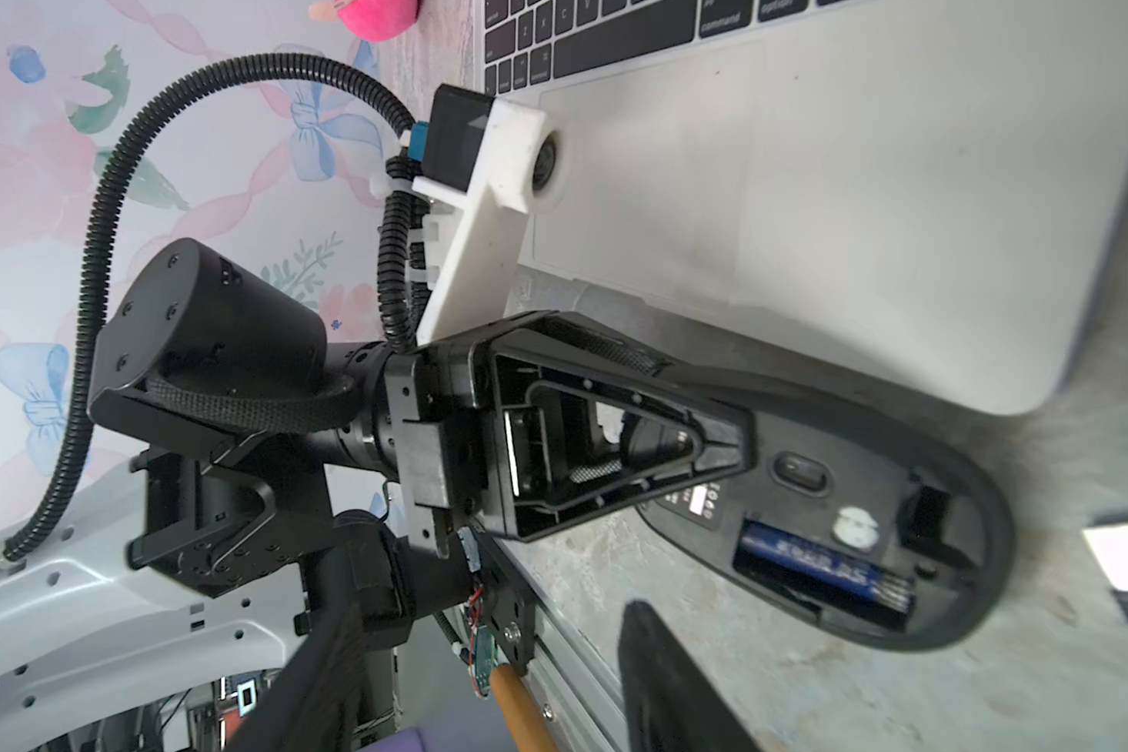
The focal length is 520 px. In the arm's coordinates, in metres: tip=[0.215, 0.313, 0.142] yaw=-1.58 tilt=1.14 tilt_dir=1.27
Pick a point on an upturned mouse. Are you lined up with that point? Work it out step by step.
Upturned mouse: pixel (982, 537)
Going straight down, the gripper lands at: (829, 510)
Gap right in the image ≈ 0.025 m
Gap up in the image ≈ 0.003 m
Image right, in the arm's axes = (cos(yaw), sin(yaw)) = (cos(-1.58), sin(-1.58)) = (-0.009, -1.000)
Image up, in the arm's axes = (-sin(yaw), cos(yaw)) = (1.000, -0.009)
Move = gap right × image right + gap up × image up = 0.025 × (-0.009, -1.000) + 0.003 × (1.000, -0.009) = (0.003, -0.025) m
New position = tip + move = (0.215, 0.313) + (0.003, -0.025) = (0.218, 0.288) m
Distance to move = √(0.003² + (-0.025)²) = 0.025 m
Lined up (within 0.02 m)? 0.025 ≥ 0.02, so no
